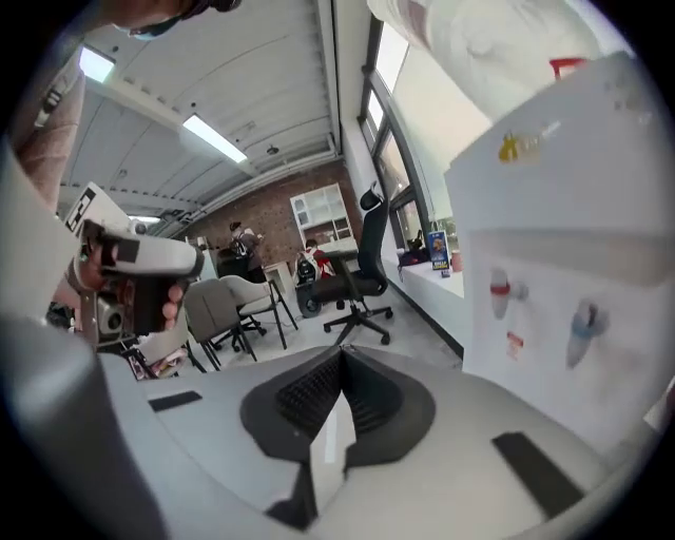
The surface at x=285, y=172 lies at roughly 280.5 cm from the camera.
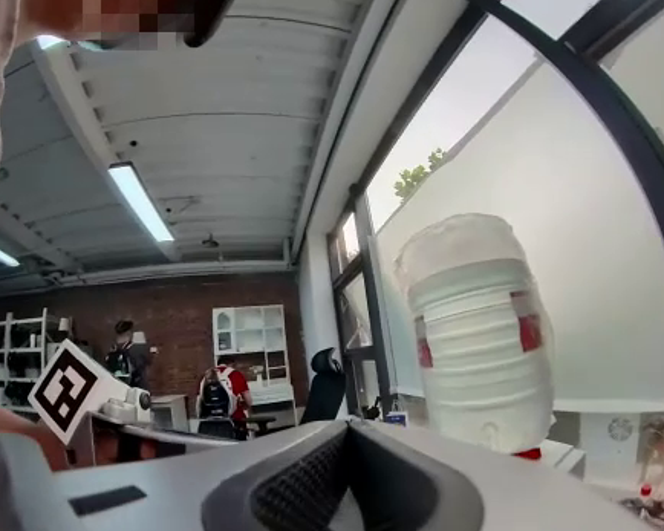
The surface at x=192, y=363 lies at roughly 283.1 cm from the camera.
